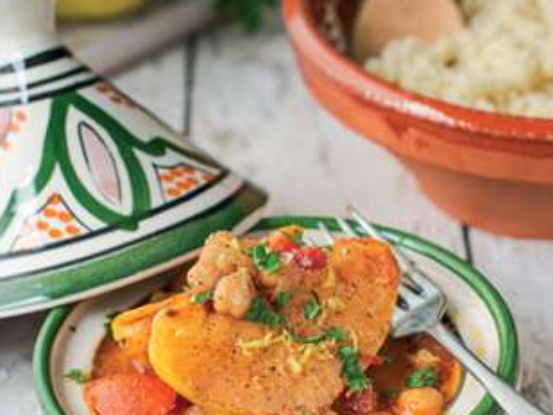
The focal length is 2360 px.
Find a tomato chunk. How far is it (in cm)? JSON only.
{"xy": [131, 403], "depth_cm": 84.6}
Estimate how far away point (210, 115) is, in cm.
115.0
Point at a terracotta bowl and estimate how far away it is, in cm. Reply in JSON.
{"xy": [535, 147], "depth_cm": 95.1}
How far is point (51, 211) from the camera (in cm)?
92.5
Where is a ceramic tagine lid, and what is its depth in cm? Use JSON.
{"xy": [63, 169], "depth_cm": 93.2}
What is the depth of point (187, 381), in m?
0.839
